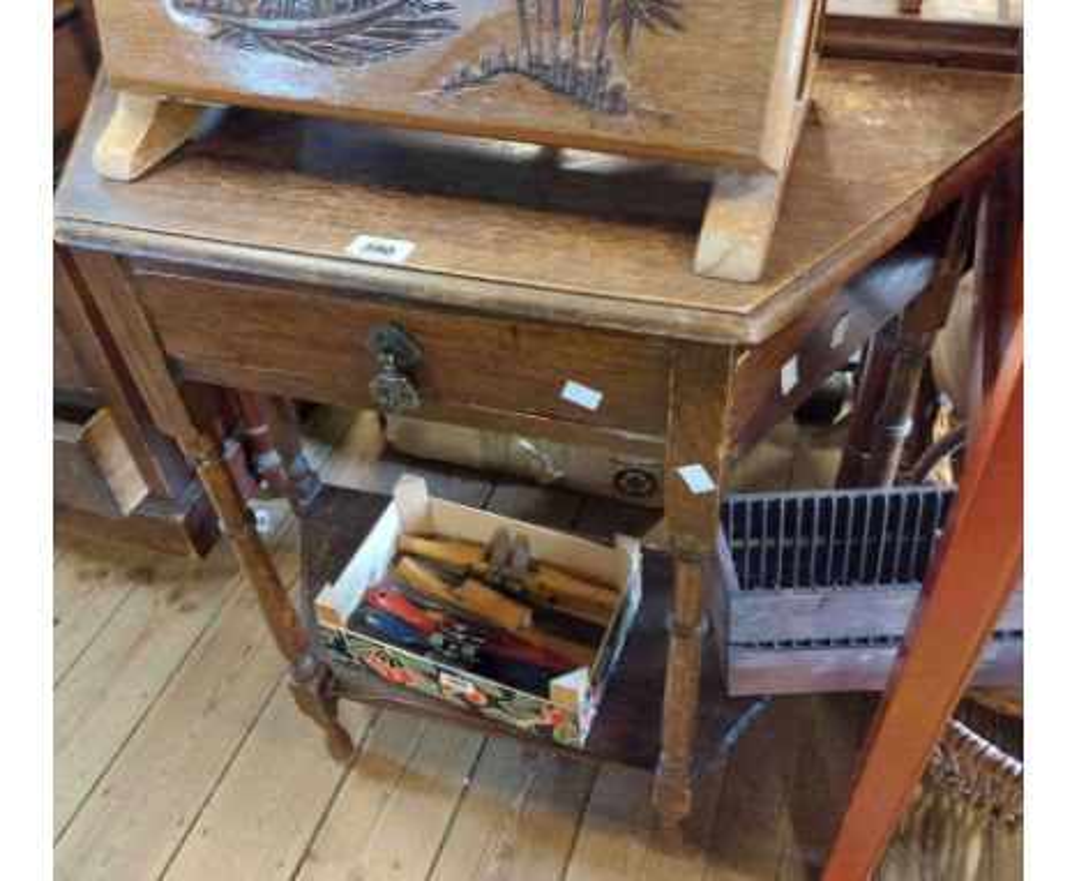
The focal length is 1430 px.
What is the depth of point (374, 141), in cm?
106.8
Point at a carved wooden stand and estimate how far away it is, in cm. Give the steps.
Pixel: (718, 224)
Opposite edges: (102, 134), (773, 217)
Apparent span = √((773 - 102)² + (217 - 134)²) = 676 px
True span ≈ 44.4 cm
Depth = focal length · true span / apparent span = 1430 · 44.4 / 676 = 93.9 cm
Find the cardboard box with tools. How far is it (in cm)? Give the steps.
Pixel: (485, 612)
Opposite edges: (328, 584), (623, 642)
Apparent span = √((623 - 328)² + (642 - 584)²) = 301 px
True span ≈ 29.0 cm
Depth = focal length · true span / apparent span = 1430 · 29.0 / 301 = 137.8 cm
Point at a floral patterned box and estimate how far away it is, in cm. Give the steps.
Pixel: (457, 681)
Opposite edges: (342, 575), (616, 656)
Apparent span = √((616 - 342)² + (656 - 575)²) = 286 px
True span ≈ 26.5 cm
Depth = focal length · true span / apparent span = 1430 · 26.5 / 286 = 132.5 cm
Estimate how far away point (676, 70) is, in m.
0.913
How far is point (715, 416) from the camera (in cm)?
96.8
